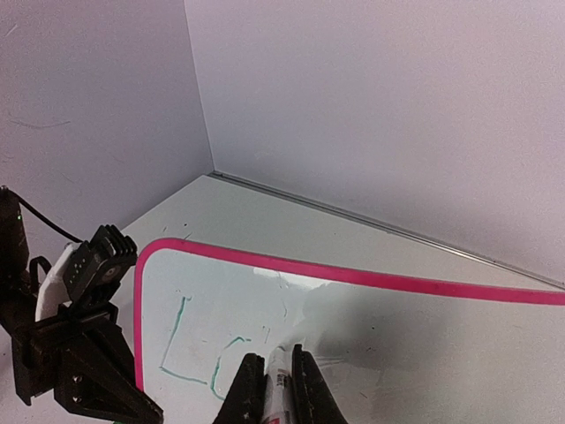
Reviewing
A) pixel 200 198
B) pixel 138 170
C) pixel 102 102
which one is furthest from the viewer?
pixel 200 198

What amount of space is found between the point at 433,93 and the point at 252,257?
39.7 centimetres

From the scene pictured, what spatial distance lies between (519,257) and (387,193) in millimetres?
273

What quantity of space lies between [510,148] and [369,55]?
0.844 ft

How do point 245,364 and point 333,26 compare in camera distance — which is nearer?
point 245,364

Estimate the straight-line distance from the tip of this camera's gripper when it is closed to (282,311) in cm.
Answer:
4.1

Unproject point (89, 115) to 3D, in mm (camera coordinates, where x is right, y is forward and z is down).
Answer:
(-354, 482, -184)

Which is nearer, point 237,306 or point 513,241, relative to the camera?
point 237,306

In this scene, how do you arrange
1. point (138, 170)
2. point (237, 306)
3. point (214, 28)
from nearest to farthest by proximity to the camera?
point (237, 306) < point (214, 28) < point (138, 170)

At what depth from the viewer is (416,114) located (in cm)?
42.0

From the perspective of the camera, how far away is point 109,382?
153 millimetres

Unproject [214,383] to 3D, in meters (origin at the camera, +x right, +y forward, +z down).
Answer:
(-0.034, 0.146, 0.093)

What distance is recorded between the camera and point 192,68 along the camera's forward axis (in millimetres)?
645

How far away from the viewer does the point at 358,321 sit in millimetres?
124

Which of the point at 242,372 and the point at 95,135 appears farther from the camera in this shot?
the point at 95,135

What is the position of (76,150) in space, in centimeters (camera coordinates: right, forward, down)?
(-37.7, 48.1, -11.7)

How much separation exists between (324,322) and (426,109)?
1.315 ft

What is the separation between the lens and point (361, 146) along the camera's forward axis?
510mm

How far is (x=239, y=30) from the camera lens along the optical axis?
20.51 inches

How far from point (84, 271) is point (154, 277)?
0.046 m

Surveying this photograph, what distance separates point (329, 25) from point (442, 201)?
347mm

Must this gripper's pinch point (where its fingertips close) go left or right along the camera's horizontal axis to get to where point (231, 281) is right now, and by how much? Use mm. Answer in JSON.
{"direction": "left", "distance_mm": 24}

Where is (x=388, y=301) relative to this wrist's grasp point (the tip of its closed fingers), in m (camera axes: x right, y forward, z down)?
(0.046, 0.026, -0.013)

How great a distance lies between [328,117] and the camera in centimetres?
51.9

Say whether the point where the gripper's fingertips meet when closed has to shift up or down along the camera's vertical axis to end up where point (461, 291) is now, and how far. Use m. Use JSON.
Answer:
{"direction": "up", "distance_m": 0.018}

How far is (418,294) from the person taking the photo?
116mm

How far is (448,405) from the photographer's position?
0.354 feet
